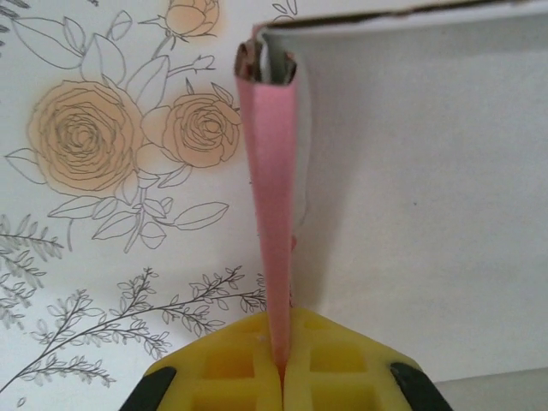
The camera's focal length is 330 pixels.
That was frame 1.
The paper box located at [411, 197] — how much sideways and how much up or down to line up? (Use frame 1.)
right by 4.5 centimeters, up by 2.3 centimeters
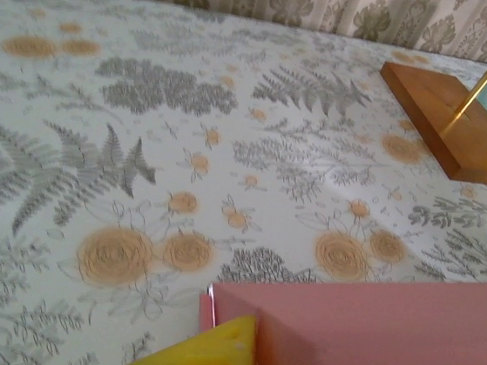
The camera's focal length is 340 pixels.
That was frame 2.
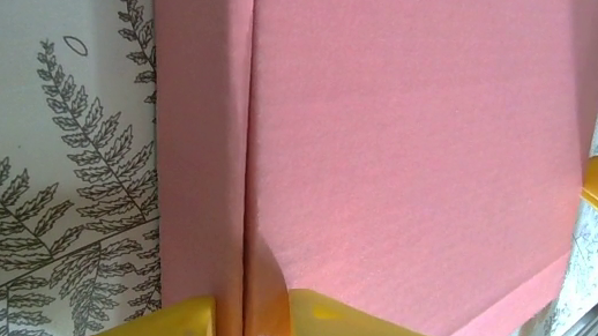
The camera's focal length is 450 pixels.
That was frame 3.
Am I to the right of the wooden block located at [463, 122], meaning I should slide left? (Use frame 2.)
no
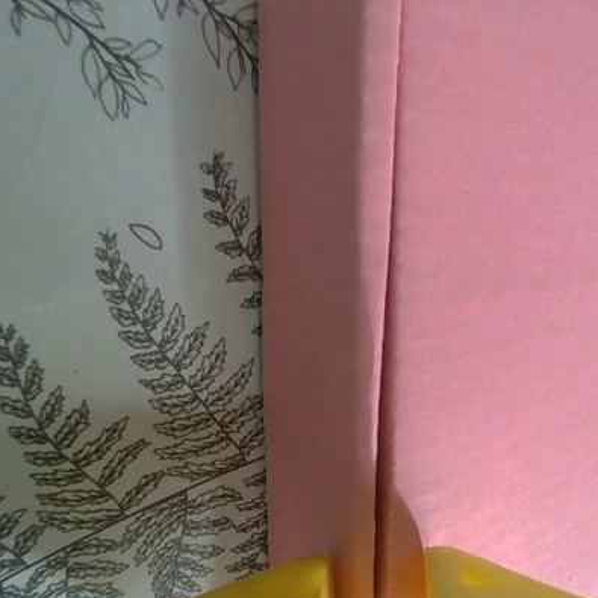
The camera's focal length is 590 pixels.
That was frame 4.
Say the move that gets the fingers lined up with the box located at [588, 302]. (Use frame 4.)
right by 3.8 centimeters, up by 3.5 centimeters
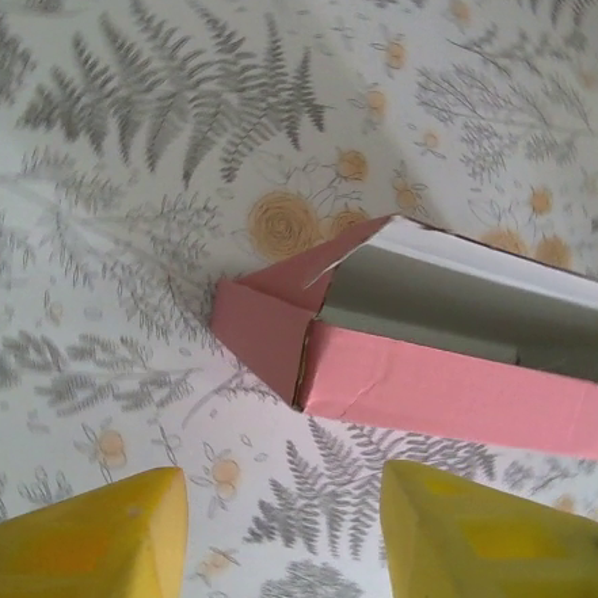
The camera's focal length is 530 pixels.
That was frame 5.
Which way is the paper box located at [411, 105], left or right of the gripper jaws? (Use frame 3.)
right
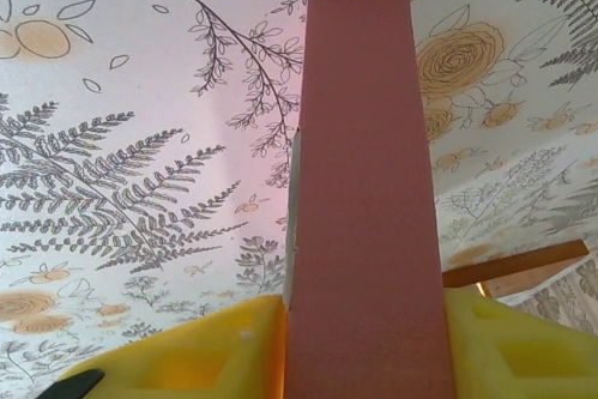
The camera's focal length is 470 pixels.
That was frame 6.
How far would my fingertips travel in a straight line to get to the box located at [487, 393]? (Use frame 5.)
approximately 9.2 centimeters
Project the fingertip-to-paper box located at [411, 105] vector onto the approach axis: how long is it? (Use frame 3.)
approximately 3.7 centimeters
